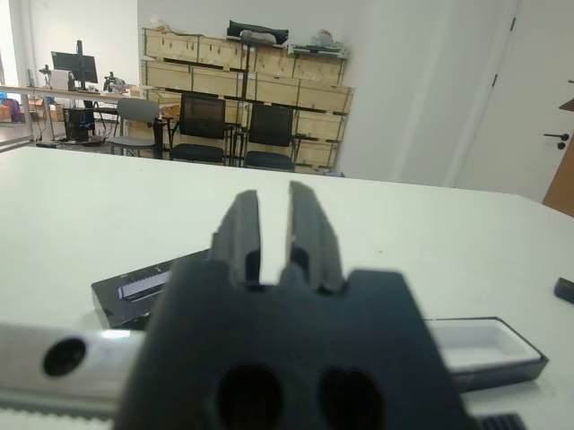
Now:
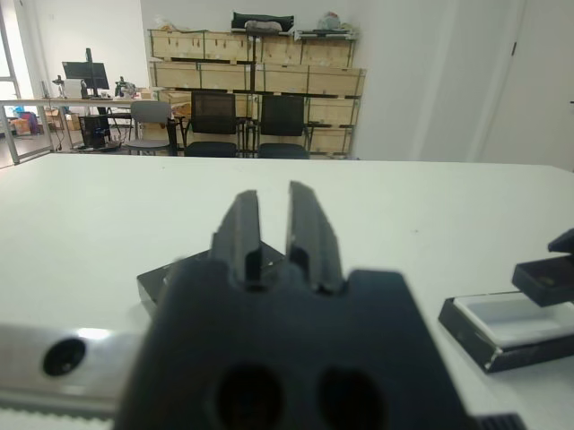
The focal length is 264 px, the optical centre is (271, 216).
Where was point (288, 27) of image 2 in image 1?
[282, 40]
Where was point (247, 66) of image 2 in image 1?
[240, 74]
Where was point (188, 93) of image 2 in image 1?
[179, 95]
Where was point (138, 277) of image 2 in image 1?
[93, 285]
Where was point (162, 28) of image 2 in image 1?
[157, 28]
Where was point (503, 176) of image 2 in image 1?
[471, 202]
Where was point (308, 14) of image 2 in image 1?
[303, 30]
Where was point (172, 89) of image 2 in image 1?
[162, 89]
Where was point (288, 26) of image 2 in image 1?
[282, 39]
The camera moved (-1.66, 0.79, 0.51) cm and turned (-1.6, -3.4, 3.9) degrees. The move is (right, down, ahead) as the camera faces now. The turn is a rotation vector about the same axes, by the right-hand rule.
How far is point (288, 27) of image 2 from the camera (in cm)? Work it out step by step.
In image 1: (282, 40)
Lens distortion: small
With the camera's turn undone = (282, 40) rotated by (1.6, 3.4, -3.9) degrees = (286, 28)
Shift in x = 286 − 288 = -2 px, too small to triangulate
Depth ≈ 228.4 cm
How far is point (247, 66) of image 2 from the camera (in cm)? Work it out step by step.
In image 1: (240, 74)
Lens distortion: small
With the camera's turn undone = (240, 74) rotated by (1.6, 3.4, -3.9) degrees = (246, 67)
Shift in x = 246 − 247 = -1 px, too small to triangulate
Depth ≈ 236.1 cm
